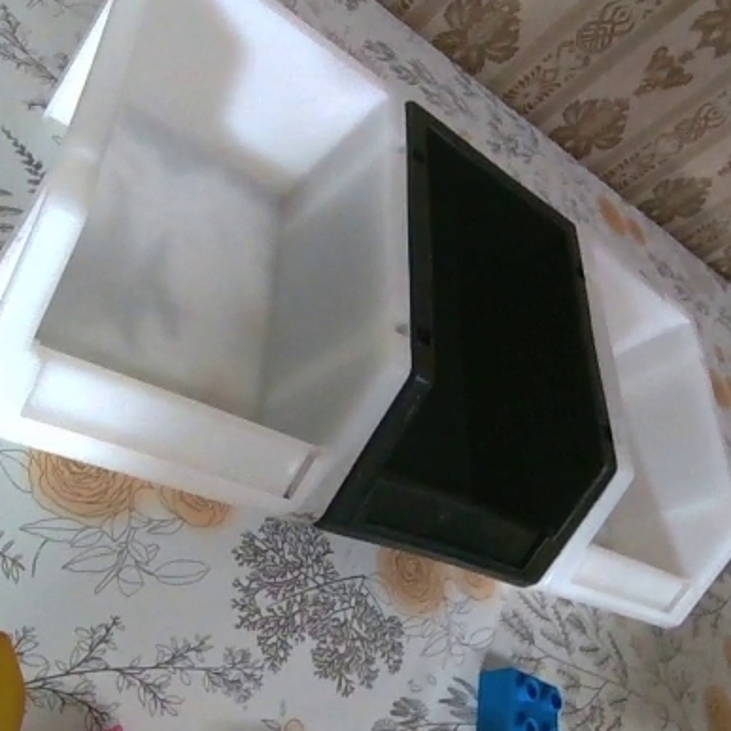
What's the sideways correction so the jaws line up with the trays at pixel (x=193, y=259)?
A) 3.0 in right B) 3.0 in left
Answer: B
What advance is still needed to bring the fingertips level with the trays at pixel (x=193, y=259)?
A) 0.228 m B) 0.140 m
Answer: A
